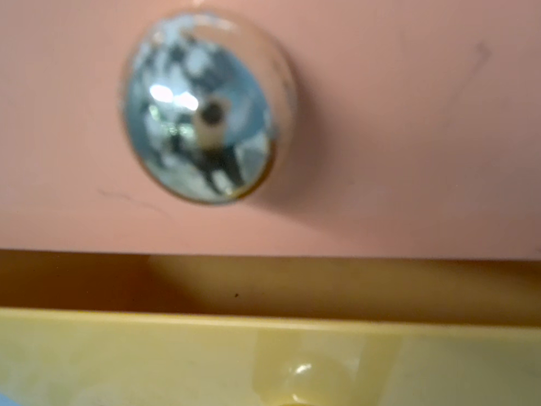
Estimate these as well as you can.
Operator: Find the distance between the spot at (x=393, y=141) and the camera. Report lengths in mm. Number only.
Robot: 52
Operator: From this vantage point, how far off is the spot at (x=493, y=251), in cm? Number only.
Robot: 5.8
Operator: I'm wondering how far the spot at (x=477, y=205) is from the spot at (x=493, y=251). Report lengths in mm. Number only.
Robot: 9
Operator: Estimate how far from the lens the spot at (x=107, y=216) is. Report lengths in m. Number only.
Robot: 0.074
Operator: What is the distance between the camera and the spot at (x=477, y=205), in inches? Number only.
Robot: 2.1
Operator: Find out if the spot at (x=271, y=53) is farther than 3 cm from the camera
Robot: Yes.
